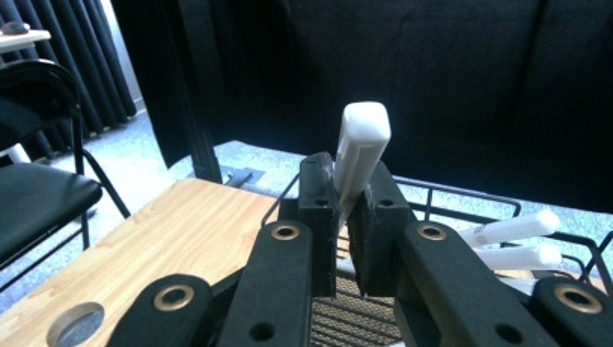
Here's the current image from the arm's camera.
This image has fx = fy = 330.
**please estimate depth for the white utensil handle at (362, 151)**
2.8 inches

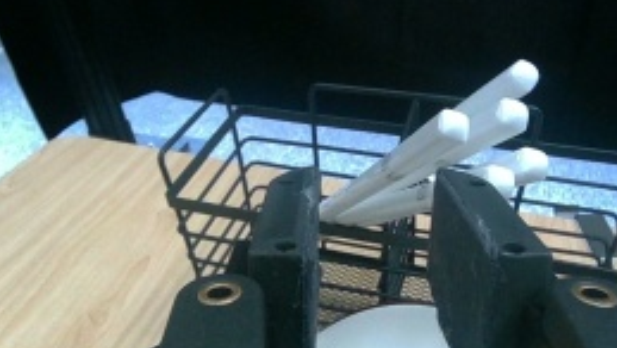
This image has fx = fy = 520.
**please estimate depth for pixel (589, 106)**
43.3 inches

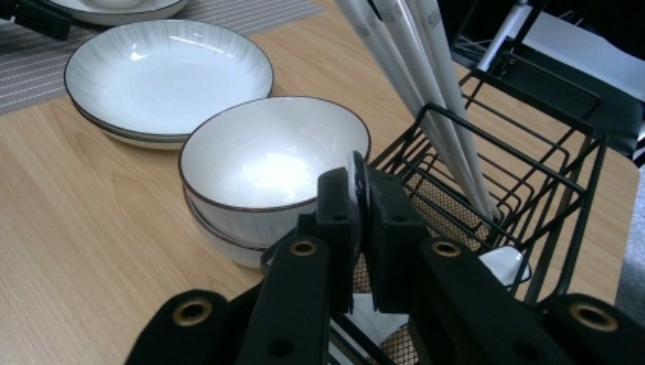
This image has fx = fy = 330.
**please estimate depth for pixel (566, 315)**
2.1 inches

